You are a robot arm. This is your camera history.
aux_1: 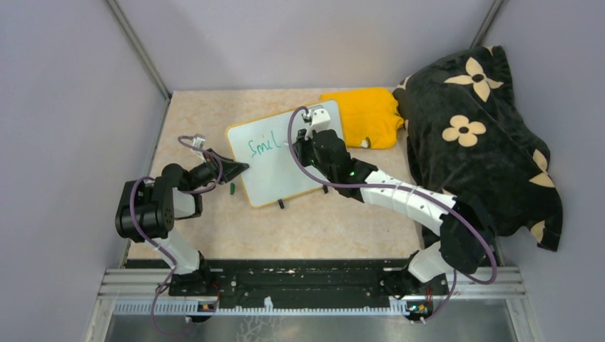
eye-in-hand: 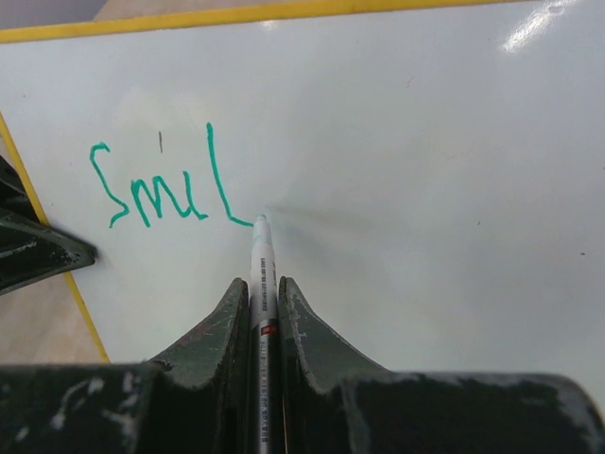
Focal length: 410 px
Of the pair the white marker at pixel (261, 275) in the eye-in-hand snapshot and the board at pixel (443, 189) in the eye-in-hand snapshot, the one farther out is the board.
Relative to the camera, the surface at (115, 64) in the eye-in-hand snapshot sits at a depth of 188 mm.
